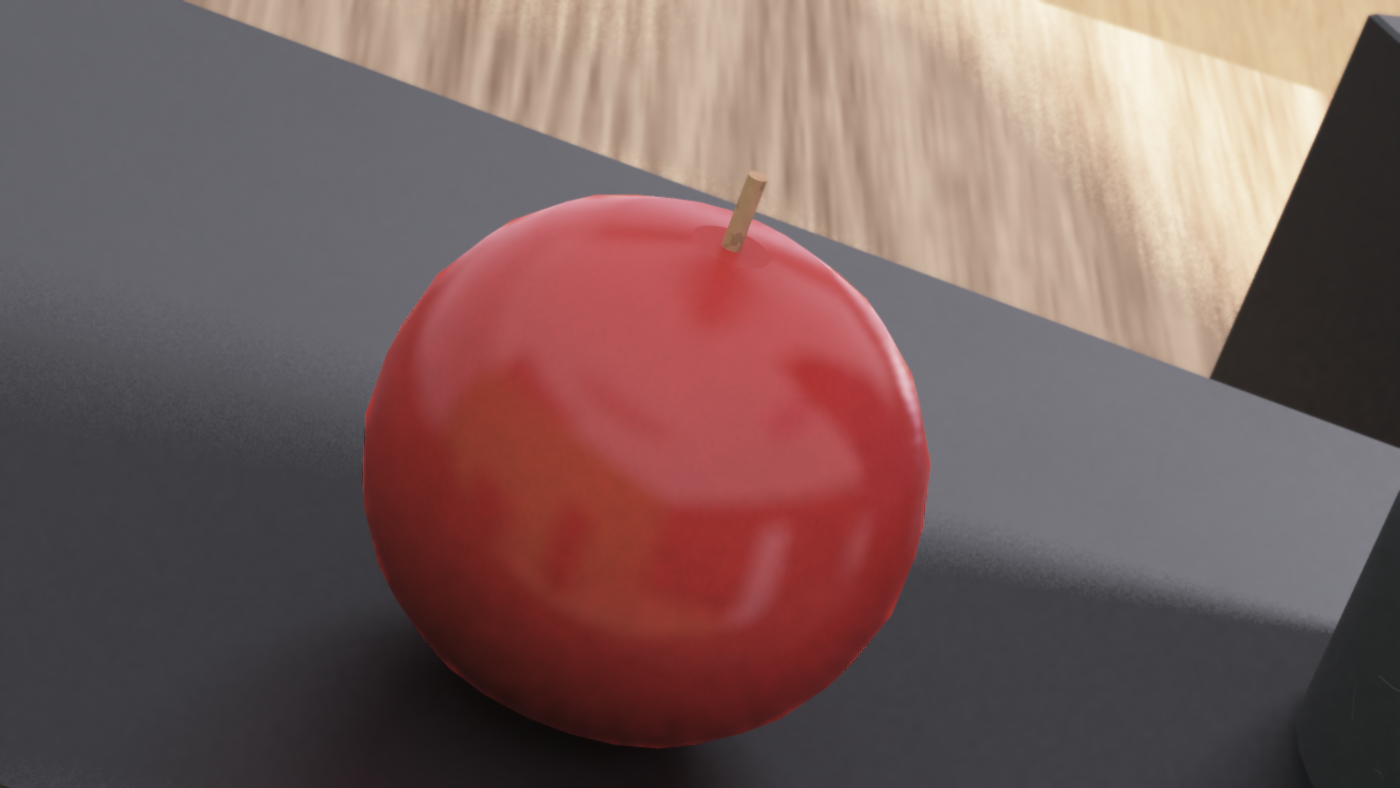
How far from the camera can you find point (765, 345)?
2.001ft

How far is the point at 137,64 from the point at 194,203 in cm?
4.3

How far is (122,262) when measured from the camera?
712mm

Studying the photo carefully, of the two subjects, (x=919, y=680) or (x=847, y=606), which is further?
(x=919, y=680)

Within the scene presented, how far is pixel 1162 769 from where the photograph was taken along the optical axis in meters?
0.685

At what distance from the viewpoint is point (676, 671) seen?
611mm

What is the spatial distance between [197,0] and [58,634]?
3.148 ft

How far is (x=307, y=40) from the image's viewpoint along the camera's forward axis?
5.137 feet

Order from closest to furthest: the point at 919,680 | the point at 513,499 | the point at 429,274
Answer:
the point at 513,499 < the point at 919,680 < the point at 429,274

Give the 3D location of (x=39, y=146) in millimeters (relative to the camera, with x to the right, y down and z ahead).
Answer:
(-97, -36, 735)

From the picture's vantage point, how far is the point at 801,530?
1.992ft

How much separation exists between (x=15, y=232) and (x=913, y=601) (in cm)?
13.7

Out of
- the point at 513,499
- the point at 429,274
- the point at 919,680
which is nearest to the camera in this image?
the point at 513,499

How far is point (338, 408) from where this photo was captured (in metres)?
0.695

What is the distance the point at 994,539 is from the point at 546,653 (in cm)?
13.2

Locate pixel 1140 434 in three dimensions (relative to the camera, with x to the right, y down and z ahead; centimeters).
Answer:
(6.8, 0.6, 77.6)

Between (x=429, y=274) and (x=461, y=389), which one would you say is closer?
(x=461, y=389)

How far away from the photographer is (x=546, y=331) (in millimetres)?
608

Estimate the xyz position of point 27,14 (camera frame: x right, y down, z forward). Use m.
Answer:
(-0.103, -0.058, 0.772)

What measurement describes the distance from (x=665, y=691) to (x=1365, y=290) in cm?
39.3

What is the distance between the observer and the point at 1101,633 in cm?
71.4

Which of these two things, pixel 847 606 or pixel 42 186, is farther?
pixel 42 186

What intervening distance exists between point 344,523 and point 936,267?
3.012 ft
